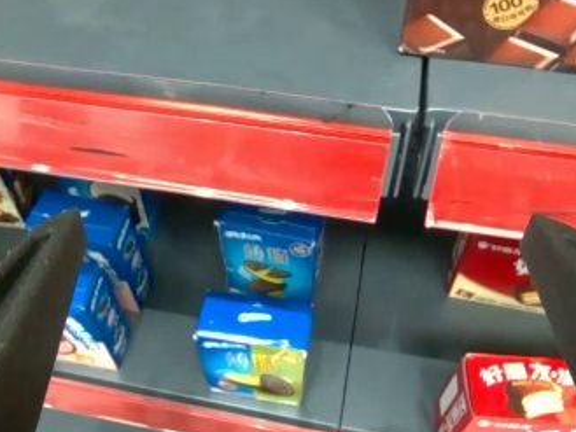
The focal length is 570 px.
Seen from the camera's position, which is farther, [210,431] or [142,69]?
[210,431]

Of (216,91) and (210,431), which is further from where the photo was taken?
(210,431)

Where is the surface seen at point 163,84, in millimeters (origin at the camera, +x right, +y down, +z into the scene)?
(-53, -55, 242)

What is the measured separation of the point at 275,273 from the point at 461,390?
21.1 cm

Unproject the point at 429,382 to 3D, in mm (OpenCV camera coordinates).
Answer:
(146, 172, 586)

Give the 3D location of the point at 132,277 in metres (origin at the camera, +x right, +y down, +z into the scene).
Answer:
(-0.165, 0.065, 0.597)

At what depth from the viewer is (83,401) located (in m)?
0.597

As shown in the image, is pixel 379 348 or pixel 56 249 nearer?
pixel 56 249

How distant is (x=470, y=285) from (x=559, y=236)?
54.0cm

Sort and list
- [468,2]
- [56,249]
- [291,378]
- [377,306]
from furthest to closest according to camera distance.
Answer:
[377,306] > [291,378] > [468,2] > [56,249]

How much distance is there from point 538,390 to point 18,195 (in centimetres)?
59.1

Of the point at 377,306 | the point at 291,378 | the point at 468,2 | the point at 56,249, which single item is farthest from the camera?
the point at 377,306

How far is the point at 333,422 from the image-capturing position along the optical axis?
56.4 cm

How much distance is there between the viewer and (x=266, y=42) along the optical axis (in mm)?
256

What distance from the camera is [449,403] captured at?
1.721 ft

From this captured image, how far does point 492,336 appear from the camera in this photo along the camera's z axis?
0.615m

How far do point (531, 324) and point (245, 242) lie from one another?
0.324 metres

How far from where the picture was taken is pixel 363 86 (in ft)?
0.774

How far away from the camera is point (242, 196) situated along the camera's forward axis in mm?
253

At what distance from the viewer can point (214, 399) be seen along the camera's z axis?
0.572m

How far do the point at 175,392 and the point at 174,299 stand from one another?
0.115 m

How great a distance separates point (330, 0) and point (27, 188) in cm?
53.3

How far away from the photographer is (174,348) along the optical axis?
60.5 centimetres
